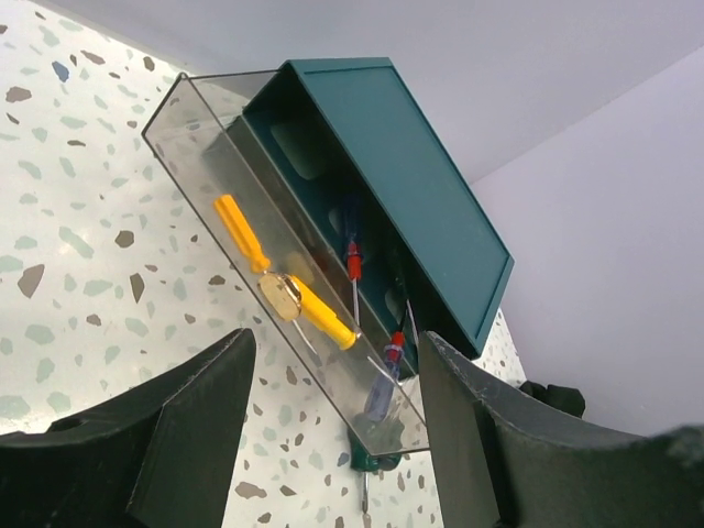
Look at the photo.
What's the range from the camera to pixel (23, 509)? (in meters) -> about 0.049 meters
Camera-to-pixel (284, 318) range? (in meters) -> about 0.318 meters
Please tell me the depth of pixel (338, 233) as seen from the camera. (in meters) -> about 0.453 meters
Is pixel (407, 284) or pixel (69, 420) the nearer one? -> pixel (69, 420)
